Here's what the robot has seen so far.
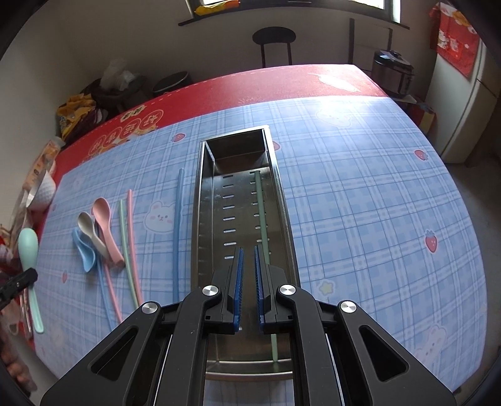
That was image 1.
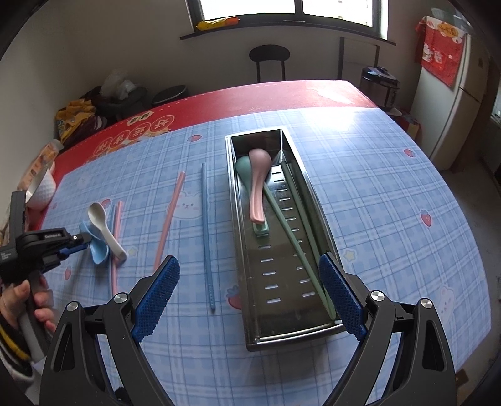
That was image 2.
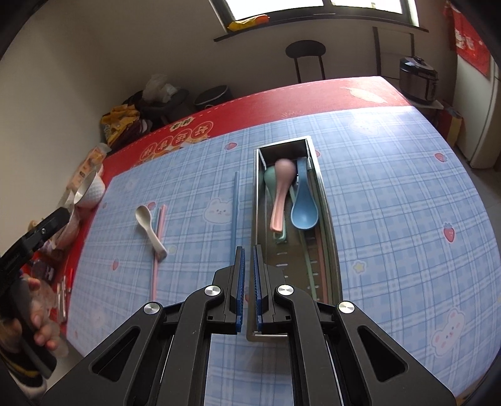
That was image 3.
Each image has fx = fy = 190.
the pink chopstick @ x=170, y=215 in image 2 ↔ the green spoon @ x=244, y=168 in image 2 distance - 4.9 inches.
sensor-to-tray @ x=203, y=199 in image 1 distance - 8.6 inches.
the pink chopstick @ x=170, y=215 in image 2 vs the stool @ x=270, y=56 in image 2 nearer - The pink chopstick.
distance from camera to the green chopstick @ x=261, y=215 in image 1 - 8.9 inches.
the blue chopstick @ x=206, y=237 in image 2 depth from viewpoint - 9.2 inches.
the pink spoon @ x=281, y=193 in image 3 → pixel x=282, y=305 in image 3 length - 8.5 inches.
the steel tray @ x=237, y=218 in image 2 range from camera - 7.8 inches.
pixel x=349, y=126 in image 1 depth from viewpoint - 10.8 inches.
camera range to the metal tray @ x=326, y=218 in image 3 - 8.1 inches.
